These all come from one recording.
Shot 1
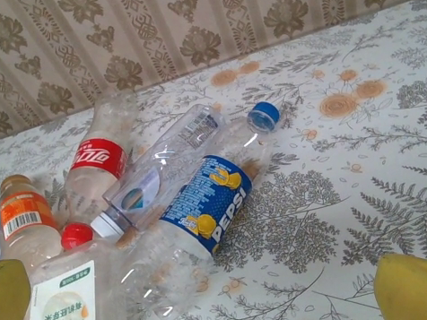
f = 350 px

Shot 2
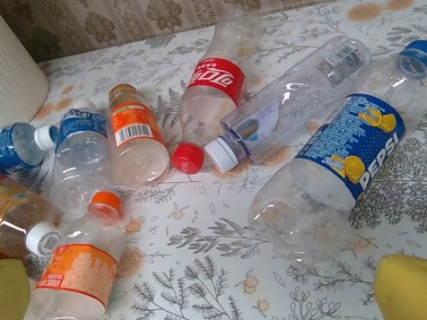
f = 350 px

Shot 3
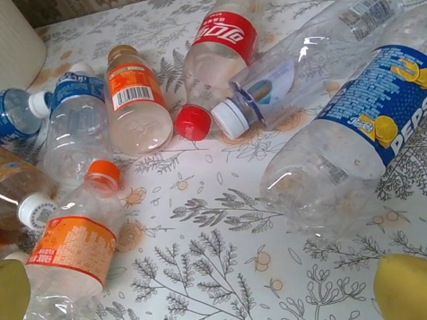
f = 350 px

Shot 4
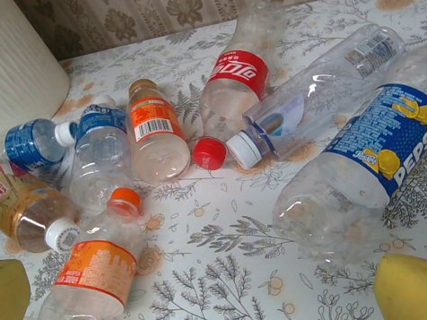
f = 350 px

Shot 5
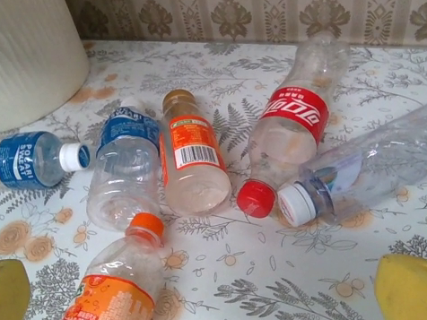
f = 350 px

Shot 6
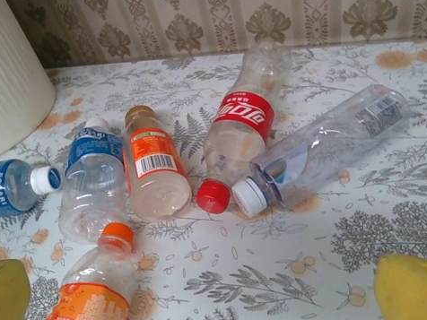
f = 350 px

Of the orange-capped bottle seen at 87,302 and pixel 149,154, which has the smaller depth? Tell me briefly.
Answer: Should be the orange-capped bottle seen at 87,302.
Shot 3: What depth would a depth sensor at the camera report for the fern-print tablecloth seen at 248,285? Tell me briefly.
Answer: Close to 246 millimeters.
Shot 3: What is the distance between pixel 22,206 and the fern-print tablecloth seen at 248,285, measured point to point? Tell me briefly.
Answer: About 205 millimeters apart.
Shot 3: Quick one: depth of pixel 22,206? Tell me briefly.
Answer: Looks like 301 millimeters.
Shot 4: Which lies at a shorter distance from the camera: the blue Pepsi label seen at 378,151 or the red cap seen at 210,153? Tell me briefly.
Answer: The blue Pepsi label, it seems.
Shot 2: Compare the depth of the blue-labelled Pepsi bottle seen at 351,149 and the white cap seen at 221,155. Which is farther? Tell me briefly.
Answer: That would be the white cap.
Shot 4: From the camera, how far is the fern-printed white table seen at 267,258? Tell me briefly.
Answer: Roughly 283 millimeters from the viewpoint.
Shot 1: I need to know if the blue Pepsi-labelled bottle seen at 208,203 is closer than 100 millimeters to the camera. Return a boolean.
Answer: False
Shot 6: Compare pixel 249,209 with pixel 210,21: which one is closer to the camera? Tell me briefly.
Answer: I'd say pixel 249,209.
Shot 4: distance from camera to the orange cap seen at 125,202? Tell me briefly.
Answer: 341 millimeters or so.
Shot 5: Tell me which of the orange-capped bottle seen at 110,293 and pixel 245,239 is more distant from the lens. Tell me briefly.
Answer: Pixel 245,239 sits farther back.
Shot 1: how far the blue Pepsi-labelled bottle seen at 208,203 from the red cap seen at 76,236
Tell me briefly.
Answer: Looks like 145 millimeters.
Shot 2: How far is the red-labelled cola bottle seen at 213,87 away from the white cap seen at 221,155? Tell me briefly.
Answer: Estimated: 78 millimeters.
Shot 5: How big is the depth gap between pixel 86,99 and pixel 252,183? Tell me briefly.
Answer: Pixel 86,99 is farther by 211 millimeters.
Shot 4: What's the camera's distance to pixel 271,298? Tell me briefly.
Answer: I'd say 263 millimeters.
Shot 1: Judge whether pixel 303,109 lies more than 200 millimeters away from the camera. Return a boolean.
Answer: True
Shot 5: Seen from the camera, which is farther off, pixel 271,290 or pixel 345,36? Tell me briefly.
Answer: That's pixel 345,36.
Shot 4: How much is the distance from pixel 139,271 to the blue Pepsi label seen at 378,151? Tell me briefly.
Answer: Just about 222 millimeters.
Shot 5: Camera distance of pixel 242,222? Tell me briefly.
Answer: Its depth is about 322 millimeters.
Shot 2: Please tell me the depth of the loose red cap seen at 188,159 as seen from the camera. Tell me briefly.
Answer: The loose red cap seen at 188,159 sits about 331 millimeters away.
